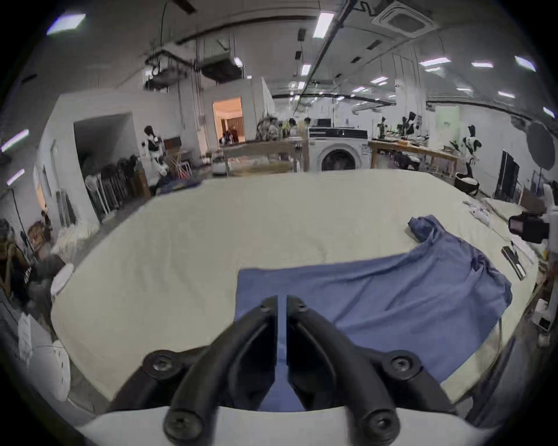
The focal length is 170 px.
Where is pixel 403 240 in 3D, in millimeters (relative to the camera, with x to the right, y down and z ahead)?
(341, 47, 372)

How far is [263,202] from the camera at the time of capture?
63.4cm

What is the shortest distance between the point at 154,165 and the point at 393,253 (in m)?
4.12

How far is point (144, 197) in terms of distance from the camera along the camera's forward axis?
320.3cm

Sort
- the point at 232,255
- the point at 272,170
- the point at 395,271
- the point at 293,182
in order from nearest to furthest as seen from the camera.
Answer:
the point at 395,271 → the point at 232,255 → the point at 293,182 → the point at 272,170

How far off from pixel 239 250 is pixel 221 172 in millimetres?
3709

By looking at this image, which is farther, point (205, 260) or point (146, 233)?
point (146, 233)

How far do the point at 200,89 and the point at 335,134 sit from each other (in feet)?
20.75

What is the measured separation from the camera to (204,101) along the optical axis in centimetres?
483.6

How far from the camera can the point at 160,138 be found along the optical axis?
8.883ft

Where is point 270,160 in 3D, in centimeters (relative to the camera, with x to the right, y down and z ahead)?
(-11.8, -83.8, 209.5)

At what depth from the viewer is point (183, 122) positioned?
4554mm

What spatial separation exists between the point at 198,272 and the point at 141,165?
506.9cm

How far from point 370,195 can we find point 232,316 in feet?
2.17

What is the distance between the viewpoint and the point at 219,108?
5169mm

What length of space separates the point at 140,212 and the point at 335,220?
35.15 inches

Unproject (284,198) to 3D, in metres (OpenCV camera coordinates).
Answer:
(0.022, -0.098, 0.649)

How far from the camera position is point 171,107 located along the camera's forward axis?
4.09 m

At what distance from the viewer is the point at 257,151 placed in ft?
4.99

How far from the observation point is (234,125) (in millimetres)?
5530

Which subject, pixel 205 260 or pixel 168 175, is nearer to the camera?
pixel 205 260

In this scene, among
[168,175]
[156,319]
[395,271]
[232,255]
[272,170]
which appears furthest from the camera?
[168,175]

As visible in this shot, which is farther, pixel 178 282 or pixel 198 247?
pixel 198 247
